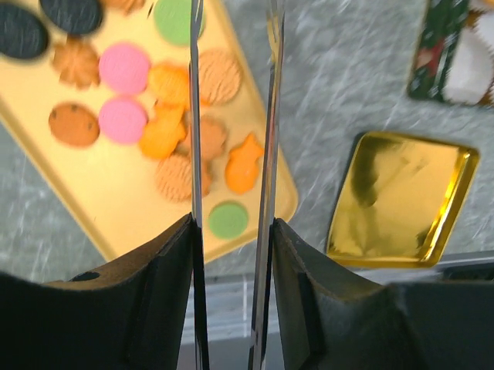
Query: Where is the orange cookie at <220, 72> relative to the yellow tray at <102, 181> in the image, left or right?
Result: Right
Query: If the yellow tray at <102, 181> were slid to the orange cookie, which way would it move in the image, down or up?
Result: Up
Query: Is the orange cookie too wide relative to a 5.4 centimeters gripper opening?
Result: No
